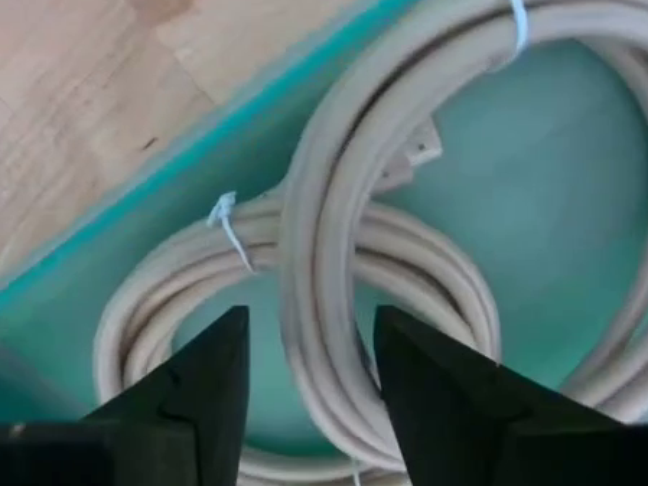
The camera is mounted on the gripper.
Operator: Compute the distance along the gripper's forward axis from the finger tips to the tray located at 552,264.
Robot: 36 millimeters
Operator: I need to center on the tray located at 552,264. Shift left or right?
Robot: right
